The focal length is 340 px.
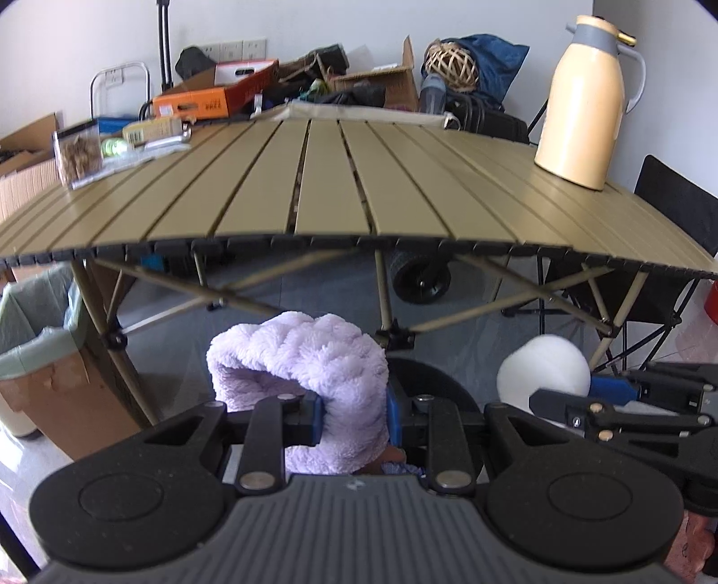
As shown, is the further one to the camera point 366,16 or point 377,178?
point 366,16

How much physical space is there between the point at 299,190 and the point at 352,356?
224 millimetres

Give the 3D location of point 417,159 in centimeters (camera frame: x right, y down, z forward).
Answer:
(7.9, -18.9, 41.8)

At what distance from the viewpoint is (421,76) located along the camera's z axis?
1.036 metres

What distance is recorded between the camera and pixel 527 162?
518 mm

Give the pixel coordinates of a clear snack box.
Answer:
(79, 153)

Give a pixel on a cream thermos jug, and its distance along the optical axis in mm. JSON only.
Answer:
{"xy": [584, 108], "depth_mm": 382}

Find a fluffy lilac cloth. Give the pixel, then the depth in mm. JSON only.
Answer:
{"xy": [310, 360], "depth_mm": 120}

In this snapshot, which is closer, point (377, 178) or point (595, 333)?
point (377, 178)

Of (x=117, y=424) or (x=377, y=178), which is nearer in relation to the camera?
(x=377, y=178)

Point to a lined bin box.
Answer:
(41, 360)

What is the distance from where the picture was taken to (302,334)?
12.7cm

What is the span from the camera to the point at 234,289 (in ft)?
1.172

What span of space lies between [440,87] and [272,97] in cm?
45.6

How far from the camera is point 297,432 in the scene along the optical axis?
0.095m

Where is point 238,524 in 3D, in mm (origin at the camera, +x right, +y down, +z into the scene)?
(-21, 38, 45)

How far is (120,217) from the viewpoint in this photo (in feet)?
0.833

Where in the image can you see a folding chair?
(673,216)

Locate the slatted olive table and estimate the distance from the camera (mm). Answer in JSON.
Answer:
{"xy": [337, 180], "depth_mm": 326}

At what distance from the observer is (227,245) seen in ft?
0.741

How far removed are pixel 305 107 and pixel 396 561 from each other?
0.797m

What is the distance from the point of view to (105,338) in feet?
1.210

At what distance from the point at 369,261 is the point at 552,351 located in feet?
3.203
